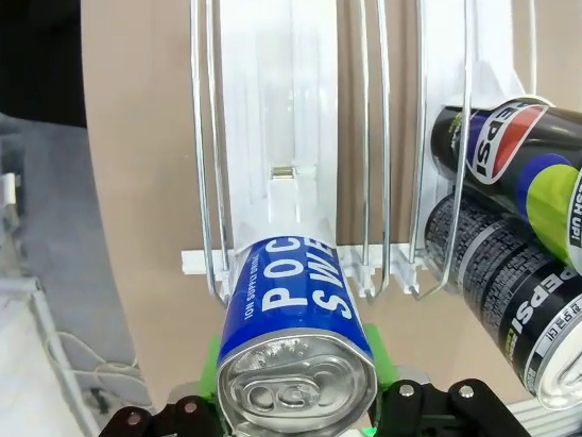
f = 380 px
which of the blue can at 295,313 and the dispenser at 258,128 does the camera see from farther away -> the dispenser
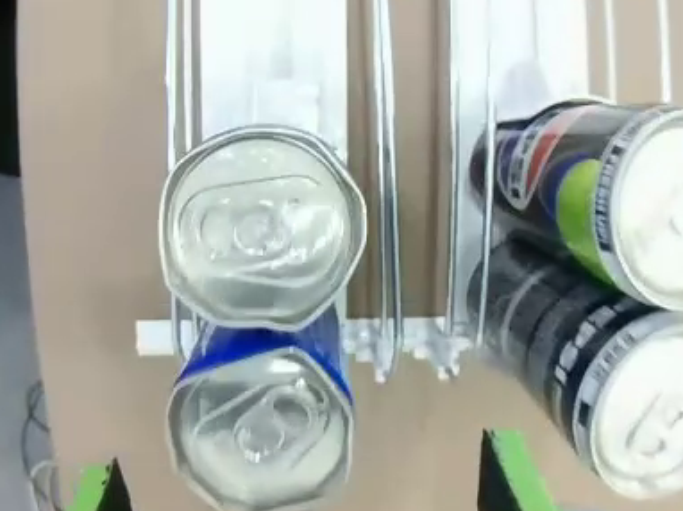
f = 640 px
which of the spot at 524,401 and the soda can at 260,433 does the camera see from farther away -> the spot at 524,401
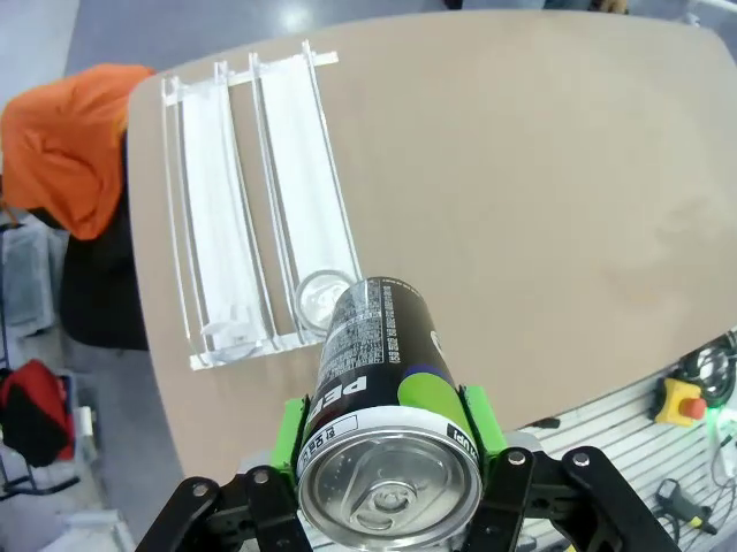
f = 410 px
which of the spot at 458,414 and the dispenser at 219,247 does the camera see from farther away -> the dispenser at 219,247
